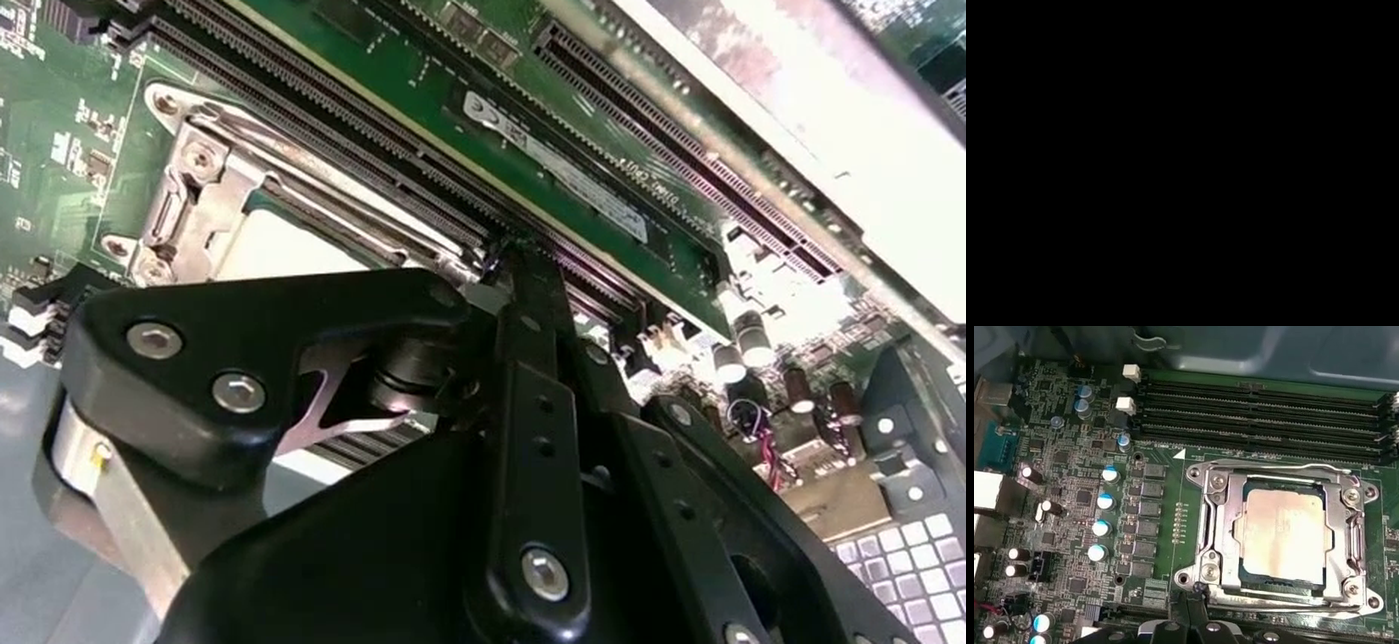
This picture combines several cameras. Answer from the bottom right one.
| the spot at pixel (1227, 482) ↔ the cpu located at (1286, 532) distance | 3.8 cm |
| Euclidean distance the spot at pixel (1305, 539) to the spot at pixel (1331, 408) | 7.9 cm |
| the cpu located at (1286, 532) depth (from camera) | 17.2 cm |
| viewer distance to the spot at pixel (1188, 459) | 18.8 cm |
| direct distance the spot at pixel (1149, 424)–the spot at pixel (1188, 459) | 3.0 cm |
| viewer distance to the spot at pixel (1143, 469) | 18.5 cm |
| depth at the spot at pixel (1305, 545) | 17.1 cm |
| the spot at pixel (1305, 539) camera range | 17.2 cm |
